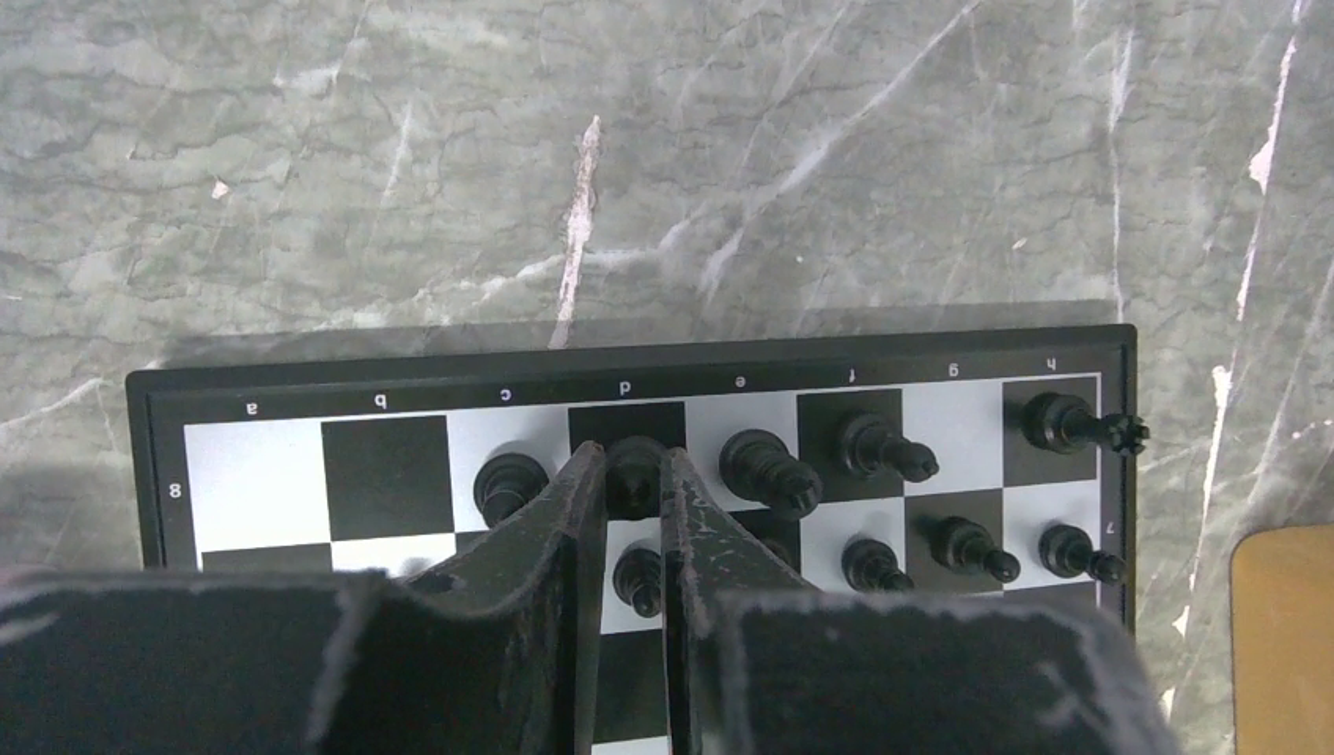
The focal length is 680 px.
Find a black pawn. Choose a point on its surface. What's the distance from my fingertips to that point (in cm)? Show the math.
Where the fingertips would meet: pixel (637, 461), depth ≈ 14.9 cm
Black pawn: pixel (1072, 559), depth ≈ 19.8 cm
Forward = object depth − fingertip depth = 19.8 − 14.9 = 4.9 cm
Right of the fingertips ≈ 12.6 cm
Down from the fingertips ≈ 3.5 cm
Distance = √(forward² + right² + down²) = √(4.9² + 12.6² + 3.5²) = 14.0 cm
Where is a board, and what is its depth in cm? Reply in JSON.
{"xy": [307, 463], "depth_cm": 17.4}
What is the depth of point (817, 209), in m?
0.206
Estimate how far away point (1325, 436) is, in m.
0.235
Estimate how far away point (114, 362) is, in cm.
18.2
